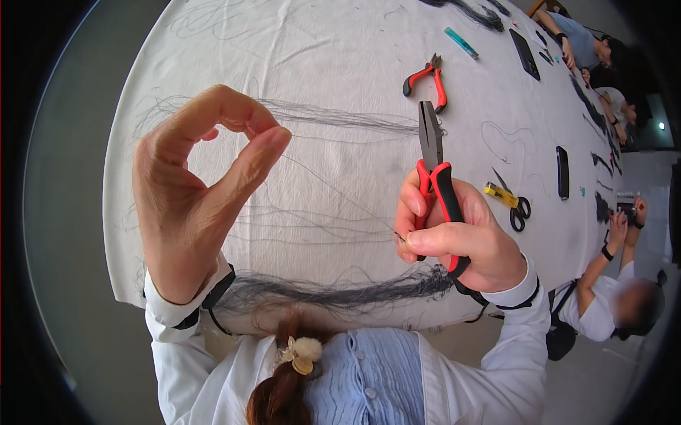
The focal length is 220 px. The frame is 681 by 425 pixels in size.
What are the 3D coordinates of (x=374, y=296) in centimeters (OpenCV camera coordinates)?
(2.7, 11.3, 28.4)

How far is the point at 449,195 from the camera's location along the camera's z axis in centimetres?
12.6

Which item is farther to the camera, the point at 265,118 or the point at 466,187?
the point at 466,187

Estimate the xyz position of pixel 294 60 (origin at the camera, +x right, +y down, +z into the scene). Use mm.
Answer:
(-84, -216, 242)

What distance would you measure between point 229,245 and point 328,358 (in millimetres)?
181

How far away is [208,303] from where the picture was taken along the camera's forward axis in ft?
0.651

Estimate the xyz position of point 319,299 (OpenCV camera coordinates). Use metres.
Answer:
(-0.047, 0.111, 0.268)

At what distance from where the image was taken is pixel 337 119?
25.9cm

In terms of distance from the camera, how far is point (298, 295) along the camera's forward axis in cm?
26.3

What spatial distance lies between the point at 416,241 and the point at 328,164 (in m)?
0.169

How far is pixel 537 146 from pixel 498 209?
0.713 feet

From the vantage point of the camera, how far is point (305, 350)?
0.570 feet

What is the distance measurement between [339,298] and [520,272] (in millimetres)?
218

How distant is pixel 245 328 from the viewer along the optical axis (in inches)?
10.04

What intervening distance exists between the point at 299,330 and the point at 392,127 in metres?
0.308

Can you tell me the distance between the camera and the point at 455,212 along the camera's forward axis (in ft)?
0.419

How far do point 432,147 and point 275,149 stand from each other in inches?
3.41

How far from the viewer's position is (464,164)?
30.1 centimetres

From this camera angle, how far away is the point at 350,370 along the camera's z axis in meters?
0.171
